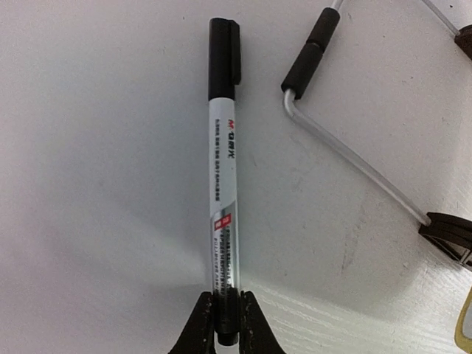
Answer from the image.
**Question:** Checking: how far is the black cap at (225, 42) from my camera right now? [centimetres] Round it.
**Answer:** I'd estimate 9 cm.

